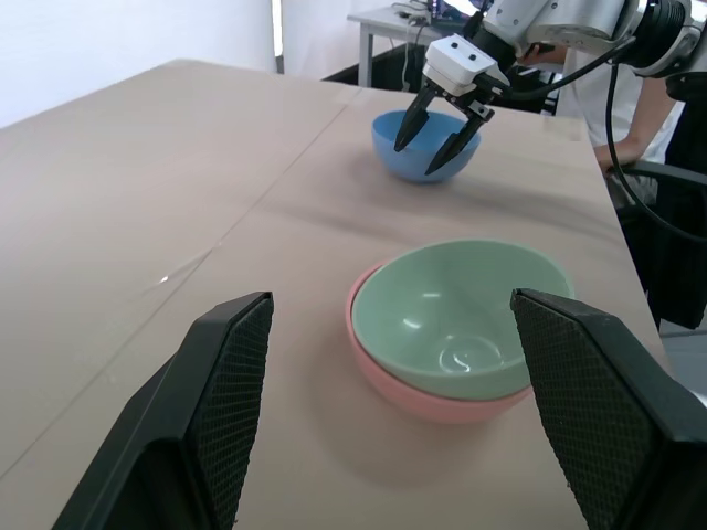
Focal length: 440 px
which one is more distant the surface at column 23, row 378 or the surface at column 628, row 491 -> the surface at column 23, row 378
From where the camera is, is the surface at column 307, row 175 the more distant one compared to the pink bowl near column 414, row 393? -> Yes.
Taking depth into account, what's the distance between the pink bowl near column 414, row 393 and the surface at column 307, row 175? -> 36.1 cm or so.
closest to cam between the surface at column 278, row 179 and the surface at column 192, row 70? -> Going with the surface at column 278, row 179.
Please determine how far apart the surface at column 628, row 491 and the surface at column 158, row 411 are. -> The distance is about 6.8 cm.
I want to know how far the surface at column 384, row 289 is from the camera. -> 30.6 cm, roughly.
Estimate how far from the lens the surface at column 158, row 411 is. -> Depth: 6.0 cm.
